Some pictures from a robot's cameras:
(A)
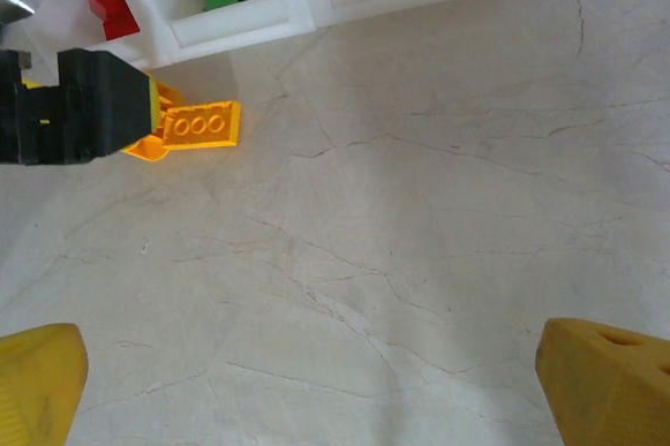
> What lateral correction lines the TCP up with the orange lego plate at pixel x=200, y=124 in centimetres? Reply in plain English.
The off-center distance of the orange lego plate at pixel x=200, y=124 from the gripper centerline is 8.1 cm to the left.
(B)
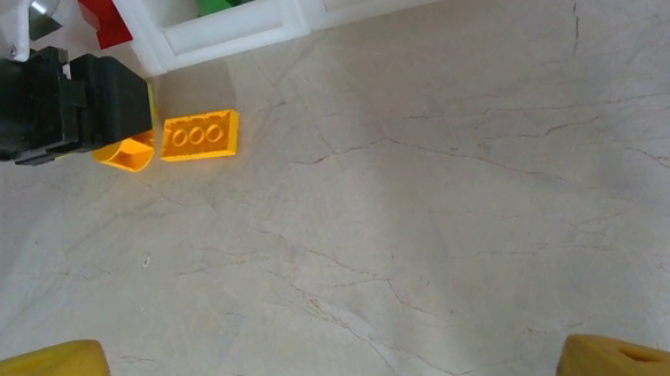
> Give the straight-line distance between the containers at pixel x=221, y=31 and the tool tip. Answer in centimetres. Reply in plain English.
The containers at pixel x=221, y=31 lies roughly 26.5 cm from the fingertips.
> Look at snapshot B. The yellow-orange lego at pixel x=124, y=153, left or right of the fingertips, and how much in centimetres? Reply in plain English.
To line the gripper up with the yellow-orange lego at pixel x=124, y=153, it needs to move 15.4 cm to the left.
